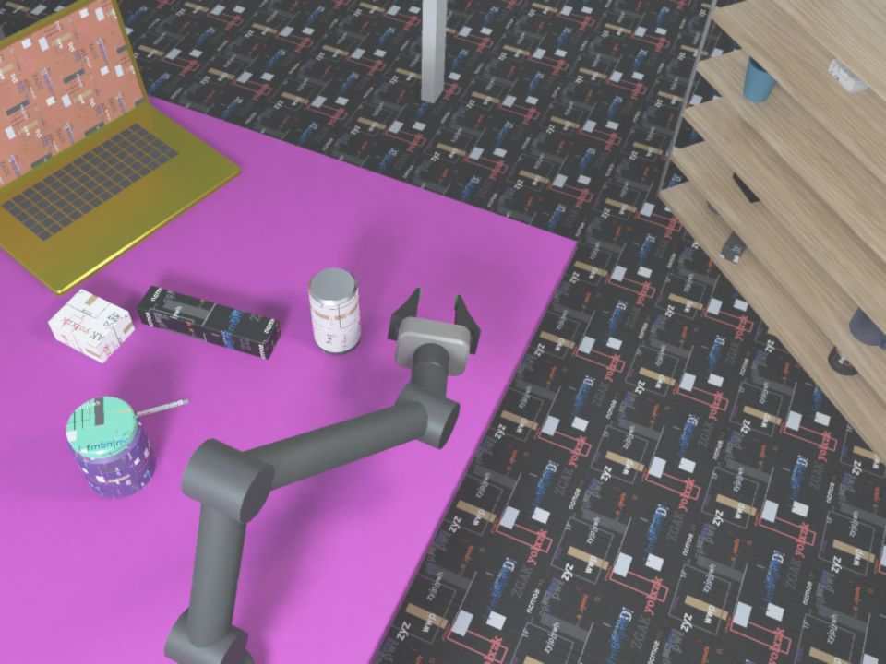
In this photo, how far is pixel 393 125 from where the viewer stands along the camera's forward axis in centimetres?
256.8

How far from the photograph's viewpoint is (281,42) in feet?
9.08

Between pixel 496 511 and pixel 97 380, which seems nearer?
pixel 97 380

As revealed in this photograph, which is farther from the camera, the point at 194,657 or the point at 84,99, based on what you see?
the point at 84,99

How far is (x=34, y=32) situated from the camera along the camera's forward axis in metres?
1.44

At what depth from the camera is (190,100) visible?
2606 mm

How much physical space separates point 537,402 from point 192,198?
2.868 ft

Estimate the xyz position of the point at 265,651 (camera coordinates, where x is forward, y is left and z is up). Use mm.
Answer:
(1113, 205, -369)

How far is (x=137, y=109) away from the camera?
5.414 ft

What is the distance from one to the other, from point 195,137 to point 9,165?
291 mm

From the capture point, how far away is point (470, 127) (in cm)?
257.3

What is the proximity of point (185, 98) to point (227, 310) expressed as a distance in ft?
4.72

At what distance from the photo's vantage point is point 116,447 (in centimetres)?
114.2

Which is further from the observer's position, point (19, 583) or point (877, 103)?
point (877, 103)

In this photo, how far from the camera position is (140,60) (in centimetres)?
270.1

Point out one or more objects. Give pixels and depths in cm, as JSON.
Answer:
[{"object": "pencil", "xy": [162, 408], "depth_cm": 130.0}, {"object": "jar", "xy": [111, 446], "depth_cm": 114.0}]

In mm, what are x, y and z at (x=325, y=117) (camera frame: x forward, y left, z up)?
(2580, 315, 574)

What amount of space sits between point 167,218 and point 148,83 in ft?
4.27
